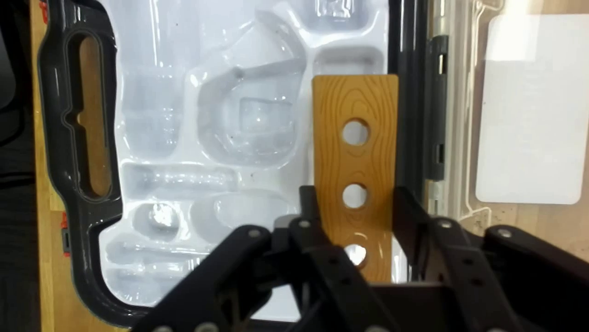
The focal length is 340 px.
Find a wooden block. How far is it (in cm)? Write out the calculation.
Pixel: (352, 98)
Edges: (355, 75), (355, 243)
Size in the image = 243 - 75 = 168 px
Physical size ≈ 8.1 cm
Distance from the camera = focal length · physical size / size in the image = 340 · 8.1 / 168 = 16.4 cm
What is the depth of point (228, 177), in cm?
19.9
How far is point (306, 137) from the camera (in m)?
0.198
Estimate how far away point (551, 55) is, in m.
0.220
